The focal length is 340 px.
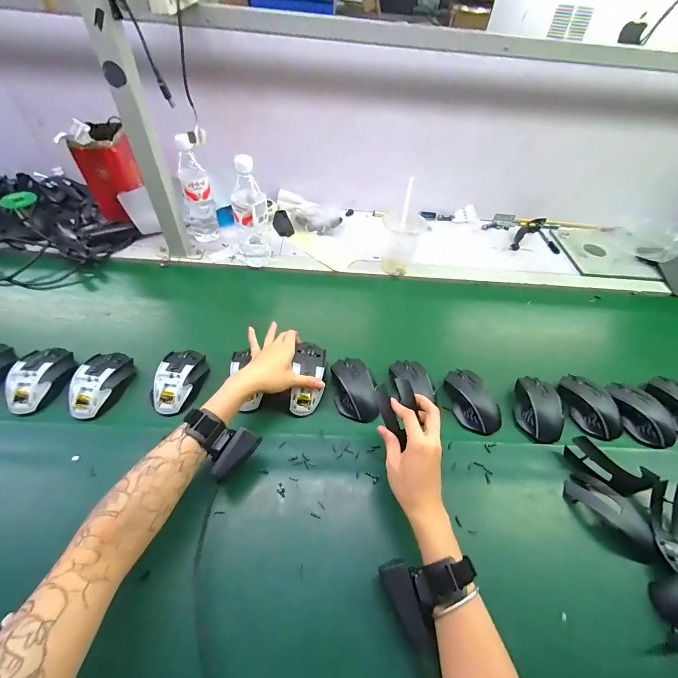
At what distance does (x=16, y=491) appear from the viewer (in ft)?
1.461

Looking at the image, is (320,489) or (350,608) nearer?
(350,608)

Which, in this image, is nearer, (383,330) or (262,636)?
(262,636)

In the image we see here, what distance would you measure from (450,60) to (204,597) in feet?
3.453

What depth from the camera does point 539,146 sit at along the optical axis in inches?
32.59

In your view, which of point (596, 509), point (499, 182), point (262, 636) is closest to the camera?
point (262, 636)

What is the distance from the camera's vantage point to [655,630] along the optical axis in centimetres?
39.4

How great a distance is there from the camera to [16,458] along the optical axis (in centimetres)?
48.7

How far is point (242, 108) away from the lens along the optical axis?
0.748 meters

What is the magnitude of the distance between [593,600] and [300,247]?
0.805 m

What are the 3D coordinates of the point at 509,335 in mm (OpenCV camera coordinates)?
(400, -8, 796)

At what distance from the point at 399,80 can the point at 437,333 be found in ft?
1.987

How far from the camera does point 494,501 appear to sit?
477 mm

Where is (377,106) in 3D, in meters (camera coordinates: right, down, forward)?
(0.094, -0.563, 0.819)

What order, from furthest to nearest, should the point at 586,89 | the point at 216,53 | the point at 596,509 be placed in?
the point at 586,89, the point at 216,53, the point at 596,509

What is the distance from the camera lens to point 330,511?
0.449 m

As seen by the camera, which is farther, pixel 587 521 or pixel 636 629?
pixel 587 521

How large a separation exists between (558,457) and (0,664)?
633 millimetres

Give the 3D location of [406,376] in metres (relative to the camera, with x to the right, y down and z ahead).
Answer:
(0.112, 0.062, 0.563)

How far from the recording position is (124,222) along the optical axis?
0.769 meters

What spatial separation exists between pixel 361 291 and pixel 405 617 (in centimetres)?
71.2

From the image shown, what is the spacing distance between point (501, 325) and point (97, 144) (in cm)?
97.0

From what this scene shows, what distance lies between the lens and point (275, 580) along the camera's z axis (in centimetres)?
40.6
